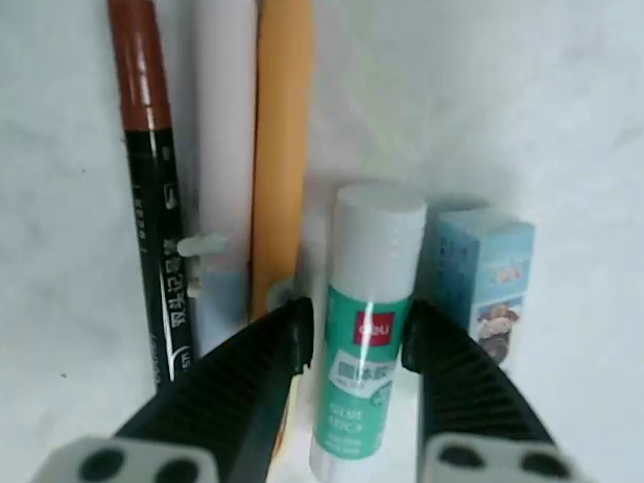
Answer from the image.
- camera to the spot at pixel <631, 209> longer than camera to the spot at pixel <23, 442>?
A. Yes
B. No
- B.
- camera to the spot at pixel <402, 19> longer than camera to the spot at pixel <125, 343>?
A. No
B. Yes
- A.
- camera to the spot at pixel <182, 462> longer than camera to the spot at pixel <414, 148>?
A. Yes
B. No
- B.
